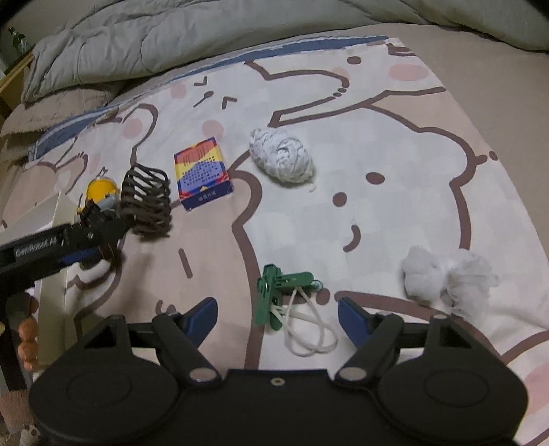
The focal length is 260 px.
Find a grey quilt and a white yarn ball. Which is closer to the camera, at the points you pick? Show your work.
Grey quilt: pixel (172, 37), depth ≈ 42.2 cm
White yarn ball: pixel (279, 154), depth ≈ 23.9 cm
Comparison: 23.9 < 42.2
Answer: white yarn ball
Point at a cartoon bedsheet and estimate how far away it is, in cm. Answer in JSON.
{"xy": [407, 172], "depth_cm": 23.6}
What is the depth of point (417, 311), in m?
0.180
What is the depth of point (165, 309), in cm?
22.6
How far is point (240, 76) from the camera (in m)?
0.345
